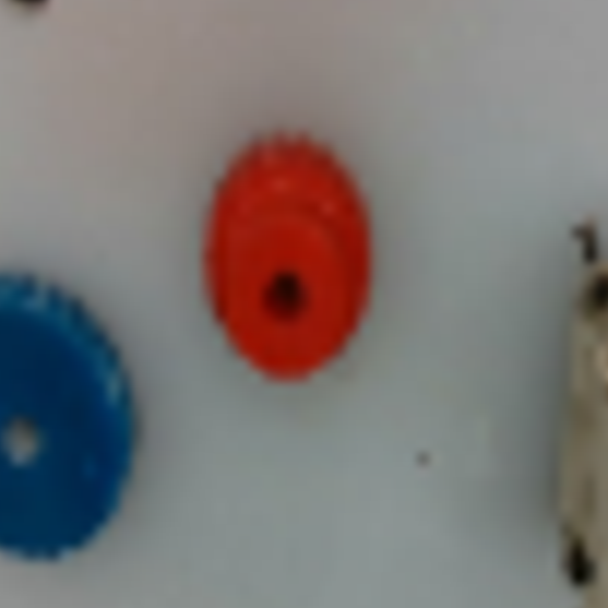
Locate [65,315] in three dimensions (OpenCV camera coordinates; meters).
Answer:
(-0.079, 0.004, 0.295)

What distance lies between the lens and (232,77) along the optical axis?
0.894 ft

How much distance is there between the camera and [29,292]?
29.6cm

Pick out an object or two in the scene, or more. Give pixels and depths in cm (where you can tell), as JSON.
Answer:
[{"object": "red gear", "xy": [280, 256]}, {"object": "blue gear", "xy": [29, 411], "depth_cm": 30.5}]

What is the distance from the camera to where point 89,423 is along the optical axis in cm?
30.4

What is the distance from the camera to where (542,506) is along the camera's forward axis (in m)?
0.303

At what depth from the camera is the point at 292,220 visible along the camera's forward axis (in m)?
0.261

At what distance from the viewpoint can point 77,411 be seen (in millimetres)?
303

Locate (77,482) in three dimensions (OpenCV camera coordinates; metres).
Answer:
(-0.081, 0.063, 0.312)

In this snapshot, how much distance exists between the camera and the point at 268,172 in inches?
10.44

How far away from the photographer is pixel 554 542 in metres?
0.307
